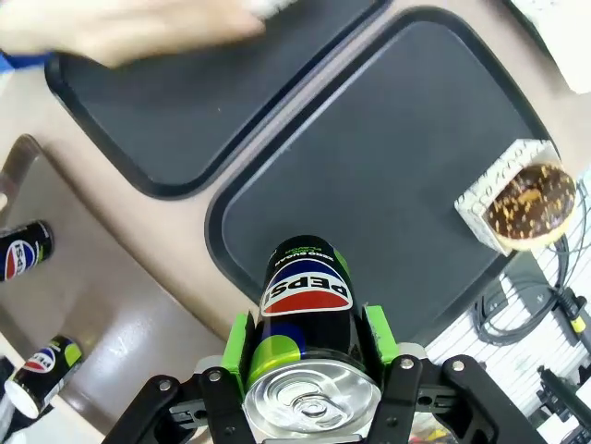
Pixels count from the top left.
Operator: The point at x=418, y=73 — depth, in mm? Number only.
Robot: 277
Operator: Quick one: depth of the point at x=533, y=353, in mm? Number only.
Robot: 521
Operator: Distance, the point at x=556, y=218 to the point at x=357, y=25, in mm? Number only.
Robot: 242
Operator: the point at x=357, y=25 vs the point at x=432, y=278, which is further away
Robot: point at x=432, y=278
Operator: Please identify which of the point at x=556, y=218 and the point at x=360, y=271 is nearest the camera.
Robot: point at x=556, y=218
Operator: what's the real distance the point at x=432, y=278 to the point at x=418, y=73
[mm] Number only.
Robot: 204
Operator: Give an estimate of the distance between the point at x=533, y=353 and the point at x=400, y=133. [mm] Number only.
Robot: 562
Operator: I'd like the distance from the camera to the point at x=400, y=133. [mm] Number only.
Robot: 291
